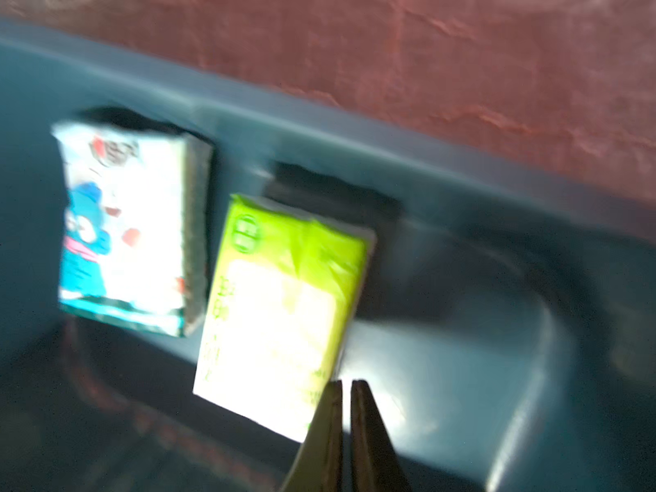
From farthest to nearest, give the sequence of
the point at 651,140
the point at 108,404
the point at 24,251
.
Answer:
the point at 108,404 → the point at 24,251 → the point at 651,140

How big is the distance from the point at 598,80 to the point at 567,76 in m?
0.01

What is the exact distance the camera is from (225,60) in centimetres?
12.0

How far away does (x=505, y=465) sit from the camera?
0.11 m

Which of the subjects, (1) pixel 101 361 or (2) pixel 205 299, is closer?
(2) pixel 205 299

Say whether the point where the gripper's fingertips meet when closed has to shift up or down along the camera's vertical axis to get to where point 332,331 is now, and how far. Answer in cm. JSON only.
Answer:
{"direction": "up", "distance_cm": 2.3}

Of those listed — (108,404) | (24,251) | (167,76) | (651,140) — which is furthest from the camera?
(108,404)

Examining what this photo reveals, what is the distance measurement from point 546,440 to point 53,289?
22.3cm

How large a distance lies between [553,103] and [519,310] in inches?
2.83

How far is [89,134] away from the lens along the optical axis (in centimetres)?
10.2

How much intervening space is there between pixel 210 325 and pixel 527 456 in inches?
5.15

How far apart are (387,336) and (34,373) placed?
6.63 inches

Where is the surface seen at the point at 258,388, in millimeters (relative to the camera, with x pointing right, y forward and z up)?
(-24, 99, -46)

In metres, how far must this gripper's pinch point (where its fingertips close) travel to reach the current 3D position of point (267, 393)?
0.03

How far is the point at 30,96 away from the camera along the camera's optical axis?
0.10m

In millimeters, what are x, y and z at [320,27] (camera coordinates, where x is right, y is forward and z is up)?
(-3, 109, 82)

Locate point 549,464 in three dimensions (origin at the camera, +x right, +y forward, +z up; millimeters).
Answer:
(81, 98, -75)

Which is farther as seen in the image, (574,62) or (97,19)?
(97,19)

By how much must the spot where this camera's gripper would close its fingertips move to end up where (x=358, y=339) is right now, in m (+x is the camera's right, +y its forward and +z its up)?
(0.008, 0.025, 0.011)

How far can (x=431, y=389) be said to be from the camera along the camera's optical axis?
11.6 cm

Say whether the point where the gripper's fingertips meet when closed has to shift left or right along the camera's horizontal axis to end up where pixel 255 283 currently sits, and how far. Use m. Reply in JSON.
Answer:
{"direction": "left", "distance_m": 0.030}

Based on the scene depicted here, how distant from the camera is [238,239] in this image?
0.310 feet

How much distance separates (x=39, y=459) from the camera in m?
0.13

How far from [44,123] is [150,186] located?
50 mm

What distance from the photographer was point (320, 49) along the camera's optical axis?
0.363 ft

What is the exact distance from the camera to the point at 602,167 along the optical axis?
0.09 m

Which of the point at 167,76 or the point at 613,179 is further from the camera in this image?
the point at 613,179
